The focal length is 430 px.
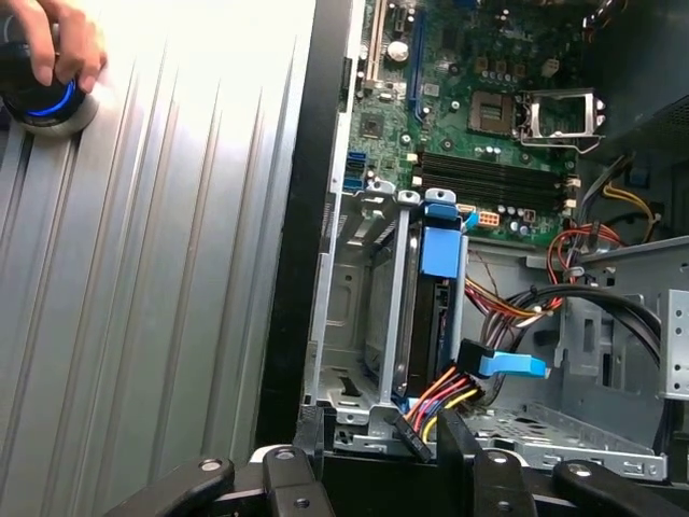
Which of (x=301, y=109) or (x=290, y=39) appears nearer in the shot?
(x=301, y=109)

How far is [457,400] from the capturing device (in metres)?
0.212

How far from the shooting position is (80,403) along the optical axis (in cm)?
35.4

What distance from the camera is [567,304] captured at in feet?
1.112

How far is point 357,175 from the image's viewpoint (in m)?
0.378

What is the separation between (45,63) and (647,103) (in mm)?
472

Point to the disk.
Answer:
(440, 324)

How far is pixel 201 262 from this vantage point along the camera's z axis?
1.244 ft

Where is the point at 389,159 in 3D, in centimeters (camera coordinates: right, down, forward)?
(4.0, -9.3, 38.3)

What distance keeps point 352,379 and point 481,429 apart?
9.4cm

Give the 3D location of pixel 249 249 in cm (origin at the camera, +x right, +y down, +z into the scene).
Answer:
(-8.6, -1.3, 38.5)

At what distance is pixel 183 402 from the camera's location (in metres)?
0.363

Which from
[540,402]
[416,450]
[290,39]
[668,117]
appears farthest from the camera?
[290,39]

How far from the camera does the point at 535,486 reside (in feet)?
0.339

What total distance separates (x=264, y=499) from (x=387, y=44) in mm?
399

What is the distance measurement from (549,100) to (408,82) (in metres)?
0.136

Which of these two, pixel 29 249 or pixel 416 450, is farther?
pixel 29 249

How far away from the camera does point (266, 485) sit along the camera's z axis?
95mm
